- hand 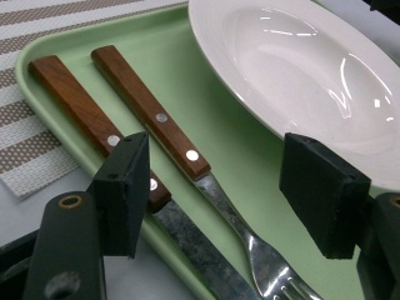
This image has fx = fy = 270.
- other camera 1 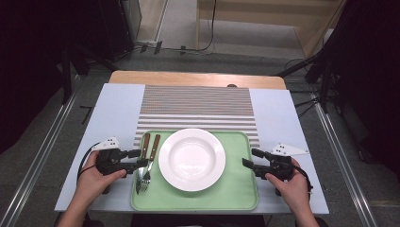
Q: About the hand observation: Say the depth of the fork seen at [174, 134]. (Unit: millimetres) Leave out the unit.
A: 144
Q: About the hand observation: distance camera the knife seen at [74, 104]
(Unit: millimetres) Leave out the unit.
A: 130
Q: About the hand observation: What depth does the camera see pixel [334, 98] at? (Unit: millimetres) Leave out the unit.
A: 241
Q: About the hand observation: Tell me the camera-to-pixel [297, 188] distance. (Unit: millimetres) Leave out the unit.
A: 83
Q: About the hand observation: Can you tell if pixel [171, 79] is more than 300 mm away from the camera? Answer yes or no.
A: No.
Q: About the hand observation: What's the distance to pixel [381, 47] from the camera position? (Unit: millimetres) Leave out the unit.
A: 389
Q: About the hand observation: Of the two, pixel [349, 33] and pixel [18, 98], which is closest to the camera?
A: pixel [18, 98]
